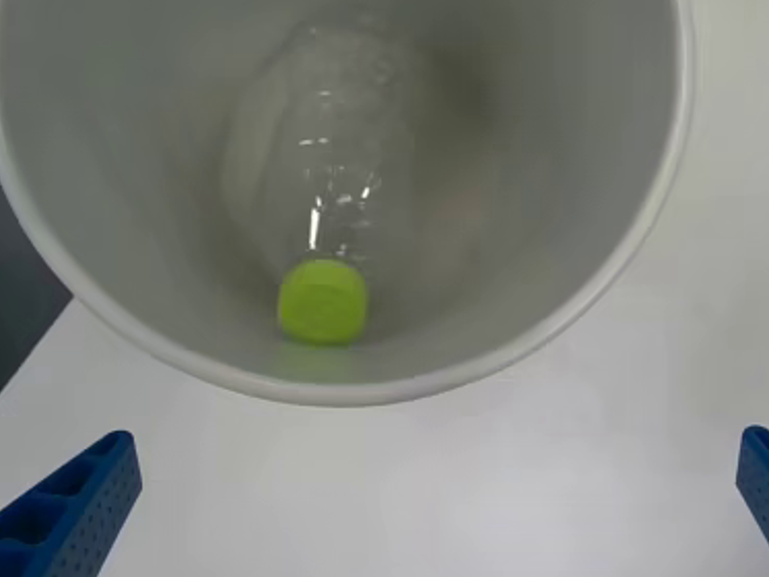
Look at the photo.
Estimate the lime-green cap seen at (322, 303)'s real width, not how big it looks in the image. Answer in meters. About 0.032m, judging by the image.
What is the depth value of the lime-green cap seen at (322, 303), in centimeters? Estimated at 28.3cm.
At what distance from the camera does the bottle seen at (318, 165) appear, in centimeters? The depth is 45.1cm.
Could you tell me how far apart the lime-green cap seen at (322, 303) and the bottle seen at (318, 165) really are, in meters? ~0.180m
